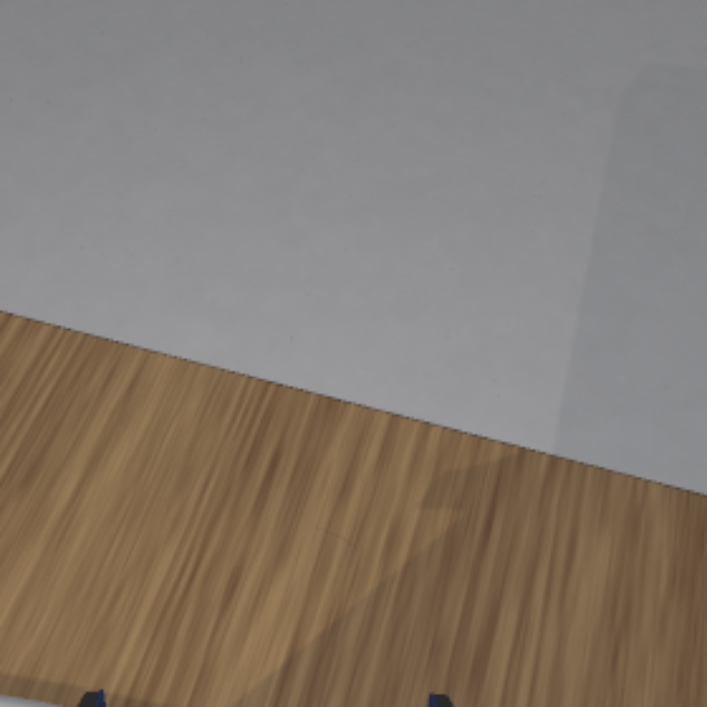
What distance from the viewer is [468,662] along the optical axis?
0.530 feet

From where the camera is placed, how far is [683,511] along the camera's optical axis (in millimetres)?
192

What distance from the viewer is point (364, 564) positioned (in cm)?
17.6

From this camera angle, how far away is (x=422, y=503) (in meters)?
0.19

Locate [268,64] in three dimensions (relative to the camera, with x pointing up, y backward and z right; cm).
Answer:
(63.6, -167.2, -20.7)

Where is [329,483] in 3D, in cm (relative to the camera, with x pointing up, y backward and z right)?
(-4.0, -19.0, -0.7)

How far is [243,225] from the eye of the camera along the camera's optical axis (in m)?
1.36

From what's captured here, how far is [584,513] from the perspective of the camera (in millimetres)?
190

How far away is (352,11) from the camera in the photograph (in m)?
1.80

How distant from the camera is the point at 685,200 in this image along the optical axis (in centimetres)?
144.7

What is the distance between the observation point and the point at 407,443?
0.657ft

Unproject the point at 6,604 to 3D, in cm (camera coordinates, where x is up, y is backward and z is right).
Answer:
(-7.0, -16.1, -9.6)
